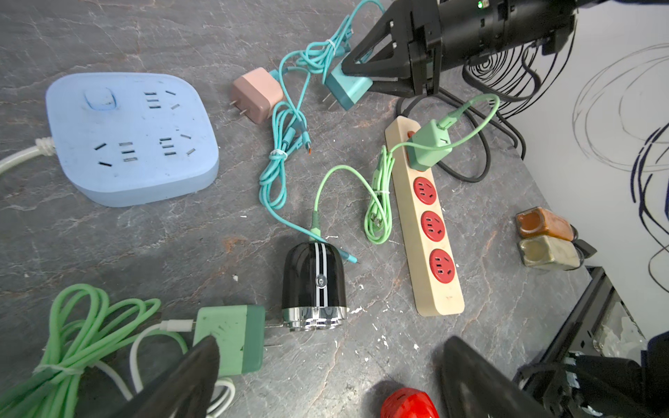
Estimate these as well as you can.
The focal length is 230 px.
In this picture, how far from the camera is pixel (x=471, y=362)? The camera is 0.078m from pixel (x=471, y=362).
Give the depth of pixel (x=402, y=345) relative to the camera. I'd estimate 0.244m.
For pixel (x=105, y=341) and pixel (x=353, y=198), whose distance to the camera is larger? Pixel (x=353, y=198) is the more distant one.
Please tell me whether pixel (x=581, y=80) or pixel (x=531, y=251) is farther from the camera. Pixel (x=581, y=80) is deeper.
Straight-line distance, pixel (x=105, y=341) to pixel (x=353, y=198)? About 0.233m.
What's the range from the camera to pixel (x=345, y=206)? Estimated at 0.276m.
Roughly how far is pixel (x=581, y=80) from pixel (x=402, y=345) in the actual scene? They're about 0.620m apart.
